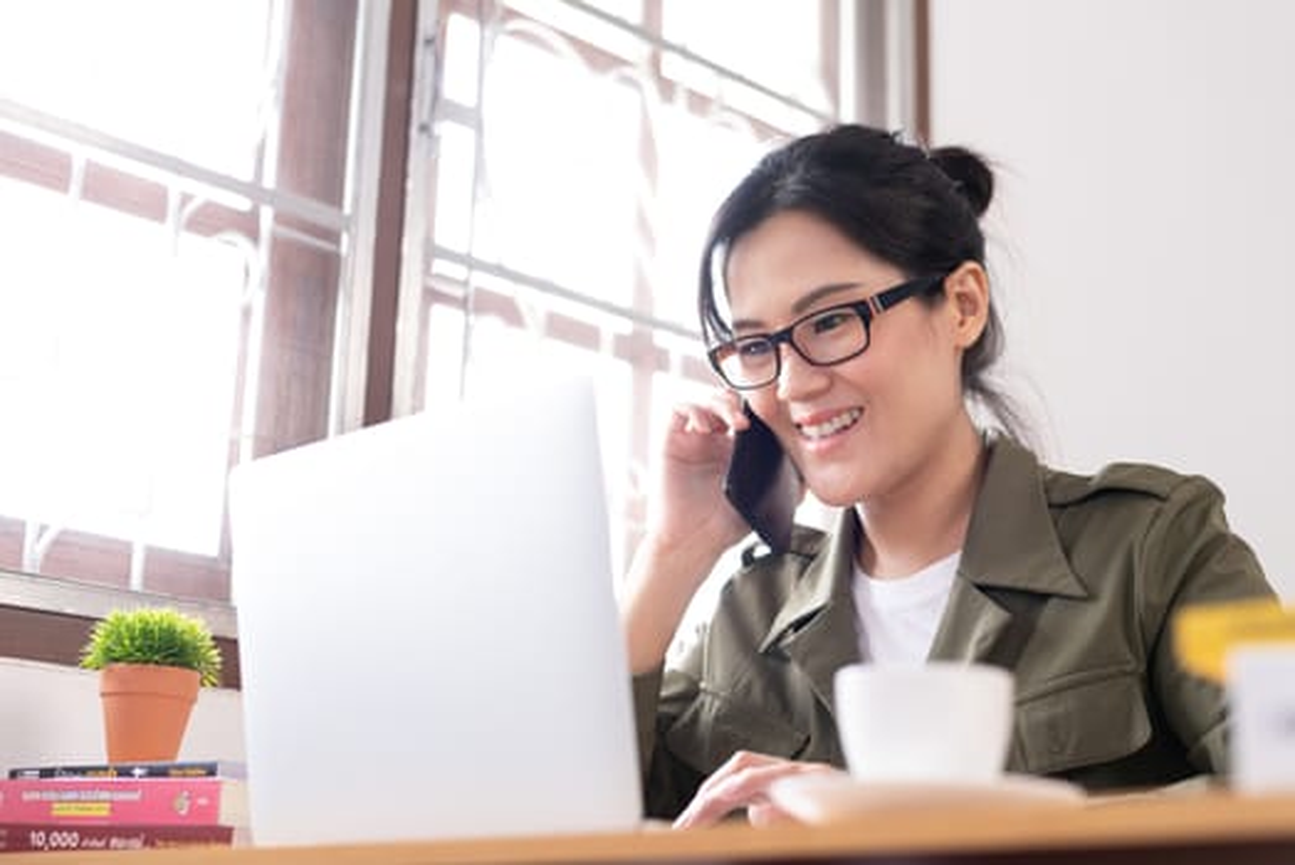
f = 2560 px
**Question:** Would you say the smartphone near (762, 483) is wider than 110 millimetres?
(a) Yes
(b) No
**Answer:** (b) No

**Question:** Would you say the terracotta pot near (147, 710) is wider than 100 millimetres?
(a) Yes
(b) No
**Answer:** (b) No

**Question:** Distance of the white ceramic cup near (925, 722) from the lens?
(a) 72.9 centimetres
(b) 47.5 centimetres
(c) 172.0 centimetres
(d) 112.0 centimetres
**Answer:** (d) 112.0 centimetres

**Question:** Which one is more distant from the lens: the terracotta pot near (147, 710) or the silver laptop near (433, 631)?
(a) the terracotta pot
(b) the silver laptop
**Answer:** (a) the terracotta pot

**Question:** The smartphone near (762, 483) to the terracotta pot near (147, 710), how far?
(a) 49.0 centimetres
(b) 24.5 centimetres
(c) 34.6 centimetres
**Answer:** (a) 49.0 centimetres

